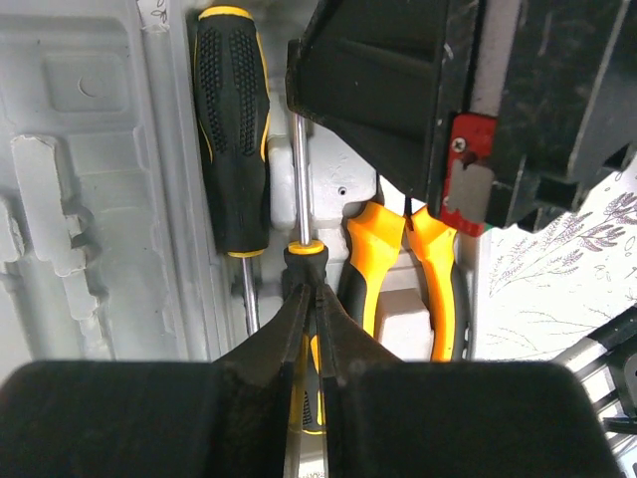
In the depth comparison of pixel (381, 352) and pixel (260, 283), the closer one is pixel (381, 352).
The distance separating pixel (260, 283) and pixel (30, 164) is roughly 91 millimeters.
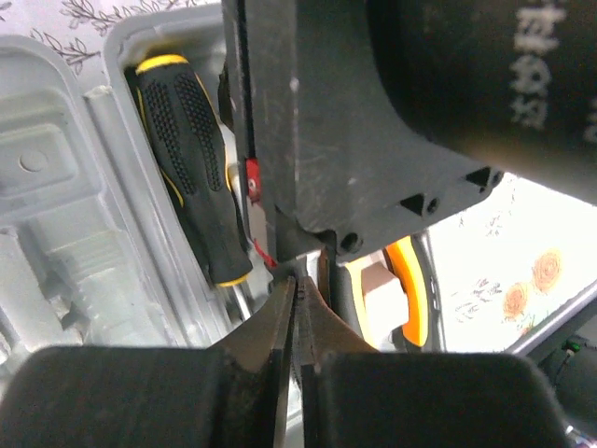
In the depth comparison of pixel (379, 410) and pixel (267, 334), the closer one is pixel (379, 410).
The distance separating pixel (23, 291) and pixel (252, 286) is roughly 73 millimeters.
